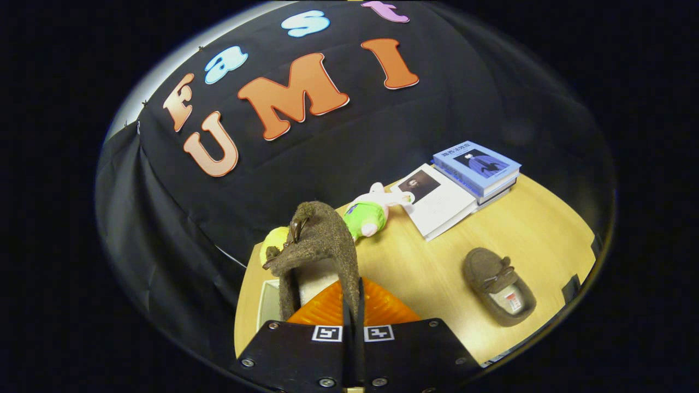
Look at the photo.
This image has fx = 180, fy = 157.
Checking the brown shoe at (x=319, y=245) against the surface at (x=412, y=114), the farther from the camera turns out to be the surface at (x=412, y=114).
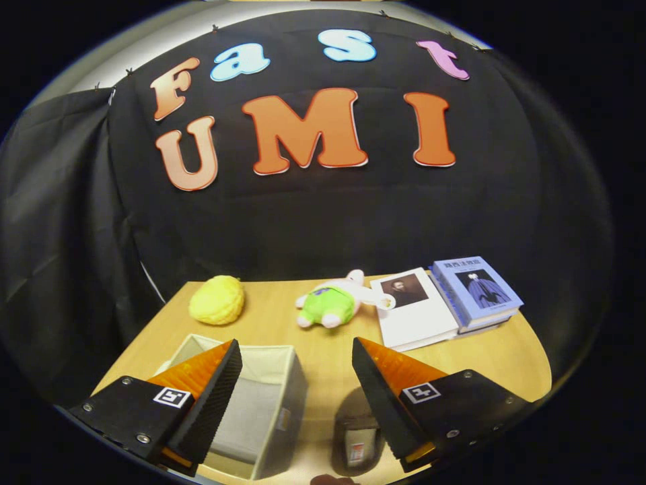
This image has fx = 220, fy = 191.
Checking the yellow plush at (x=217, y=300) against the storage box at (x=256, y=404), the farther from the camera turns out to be the yellow plush.
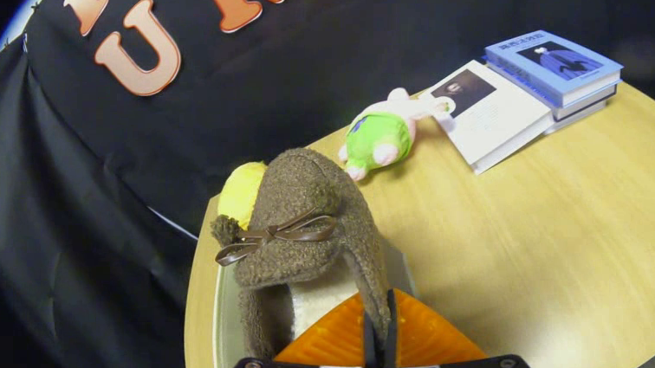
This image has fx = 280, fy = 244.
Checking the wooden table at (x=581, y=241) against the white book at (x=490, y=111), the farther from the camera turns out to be the white book.
